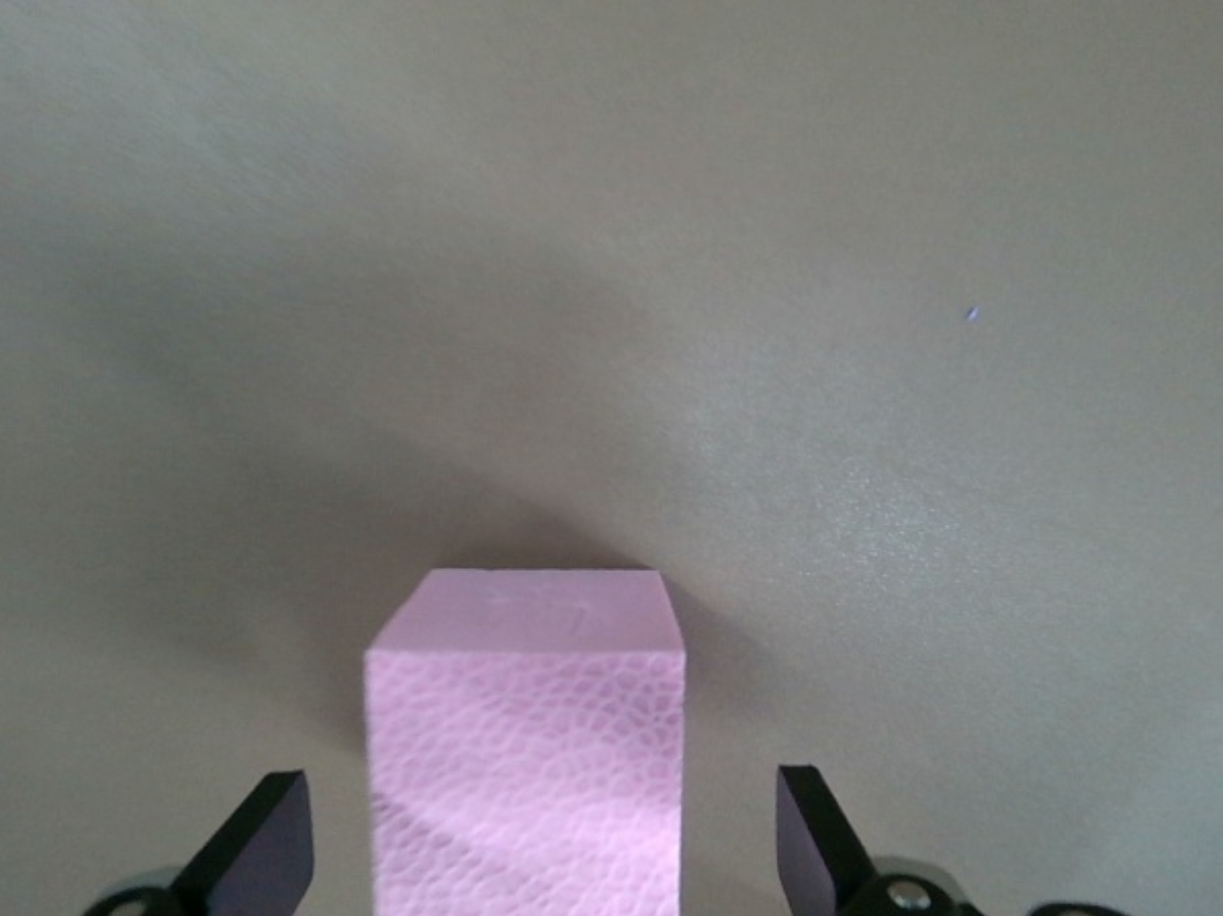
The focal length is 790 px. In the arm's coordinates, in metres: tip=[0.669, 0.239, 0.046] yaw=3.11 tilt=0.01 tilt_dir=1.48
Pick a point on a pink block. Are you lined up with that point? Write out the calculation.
Pink block: at (524, 690)
Spot straight below the gripper: (543, 781)
Error right in the picture: about -0.002 m
Error up in the picture: about 0.025 m
Picture right, in the arm's axes = (cos(yaw), sin(yaw)) = (cos(3.11), sin(3.11)) = (-1.000, 0.032)
Picture up, in the arm's axes = (-sin(yaw), cos(yaw)) = (-0.032, -1.000)
Move = error right * picture right + error up * picture up = -0.002 * (-1.000, 0.032) + 0.025 * (-0.032, -1.000) = (0.001, -0.025) m
Target = tip + move = (0.669, 0.239) + (0.001, -0.025) = (0.670, 0.214) m
Distance to move = sqrt(0.001^2 + (-0.025)^2) = 0.025 m
Lined up (within 0.02 m)? 0.025 >= 0.02, so no
